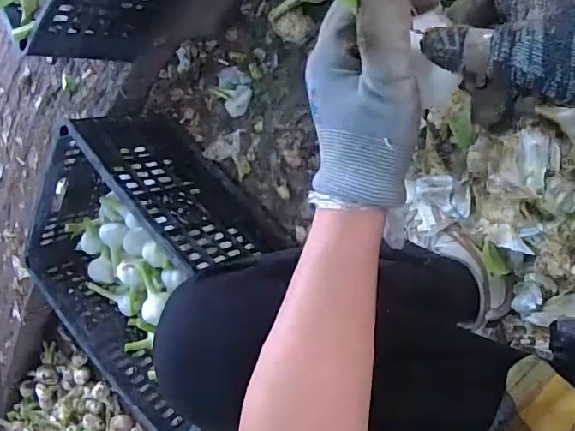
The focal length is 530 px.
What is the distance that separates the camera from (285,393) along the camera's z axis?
29.0 cm

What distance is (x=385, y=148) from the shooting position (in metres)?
0.262

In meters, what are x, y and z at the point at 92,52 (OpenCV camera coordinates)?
(-0.349, -0.267, 0.832)

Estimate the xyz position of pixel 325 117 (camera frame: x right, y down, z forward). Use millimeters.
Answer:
(19, -51, 277)

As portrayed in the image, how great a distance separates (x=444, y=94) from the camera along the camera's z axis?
11.19 inches

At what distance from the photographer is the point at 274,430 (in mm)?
288

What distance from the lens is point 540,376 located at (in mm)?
351

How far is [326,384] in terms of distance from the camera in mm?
286

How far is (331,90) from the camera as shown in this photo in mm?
270

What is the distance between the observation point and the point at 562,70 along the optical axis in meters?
0.210

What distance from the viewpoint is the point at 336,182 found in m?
0.280
